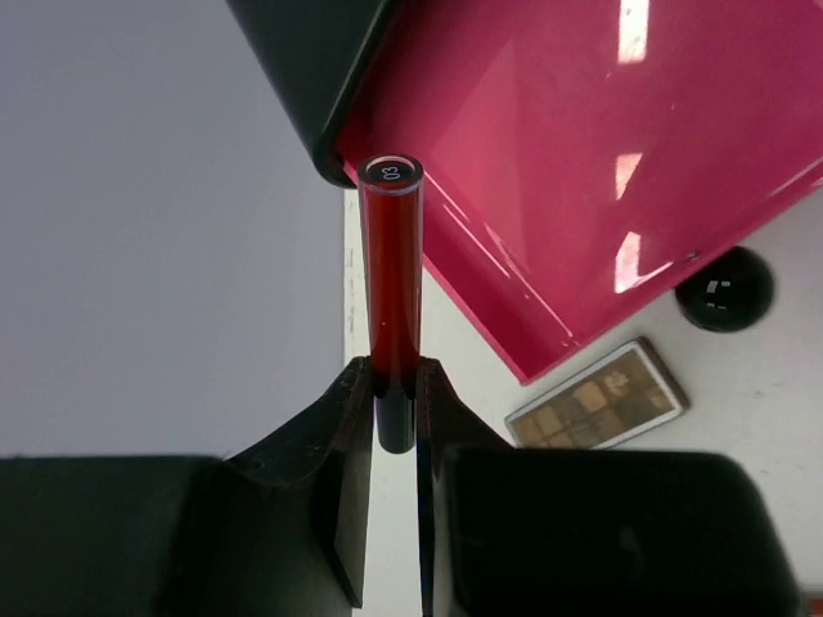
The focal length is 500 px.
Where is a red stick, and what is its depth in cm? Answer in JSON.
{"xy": [392, 277], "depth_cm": 10.9}
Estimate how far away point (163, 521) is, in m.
0.033
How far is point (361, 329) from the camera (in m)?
0.522
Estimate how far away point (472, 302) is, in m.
0.221
